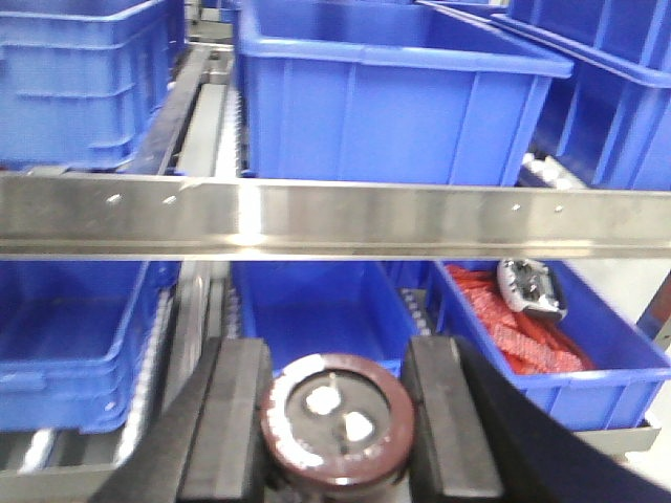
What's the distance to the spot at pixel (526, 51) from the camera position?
26.1in
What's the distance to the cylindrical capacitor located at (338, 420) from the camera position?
3.4in
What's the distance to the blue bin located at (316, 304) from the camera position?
49.0in
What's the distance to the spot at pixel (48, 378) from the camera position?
33.2in
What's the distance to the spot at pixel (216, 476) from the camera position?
2.9in
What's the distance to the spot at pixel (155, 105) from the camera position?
31.3in
